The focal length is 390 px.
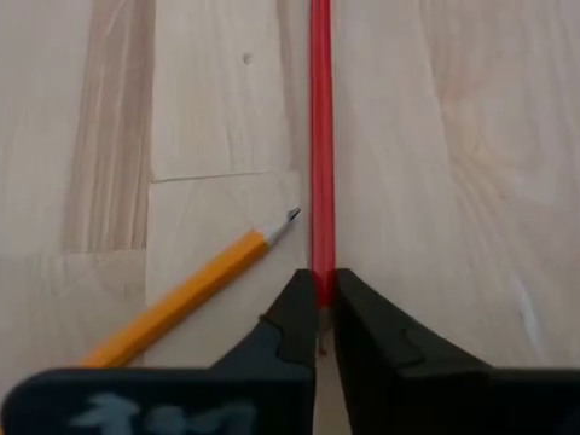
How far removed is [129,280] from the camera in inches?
3.95

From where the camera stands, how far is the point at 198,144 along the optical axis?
10.9 centimetres

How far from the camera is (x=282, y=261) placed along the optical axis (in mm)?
102

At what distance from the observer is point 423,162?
11.0cm

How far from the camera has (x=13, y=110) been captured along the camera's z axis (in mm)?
110

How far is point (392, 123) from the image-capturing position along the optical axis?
0.112m

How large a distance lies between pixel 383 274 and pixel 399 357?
0.141 feet

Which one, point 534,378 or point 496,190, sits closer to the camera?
point 534,378

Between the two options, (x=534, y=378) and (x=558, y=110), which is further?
(x=558, y=110)

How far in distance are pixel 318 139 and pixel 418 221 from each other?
0.116 ft

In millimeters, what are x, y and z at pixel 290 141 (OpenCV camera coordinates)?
(0, -21, 110)

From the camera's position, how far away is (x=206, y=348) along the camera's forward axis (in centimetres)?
9.7

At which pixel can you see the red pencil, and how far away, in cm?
[320,134], 10.8 cm

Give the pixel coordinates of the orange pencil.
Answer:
(180, 299)

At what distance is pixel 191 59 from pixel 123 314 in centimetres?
7.4

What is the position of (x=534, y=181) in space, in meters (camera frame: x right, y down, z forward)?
(0.068, -0.010, 0.109)

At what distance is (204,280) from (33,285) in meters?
0.046

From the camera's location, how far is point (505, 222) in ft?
0.349
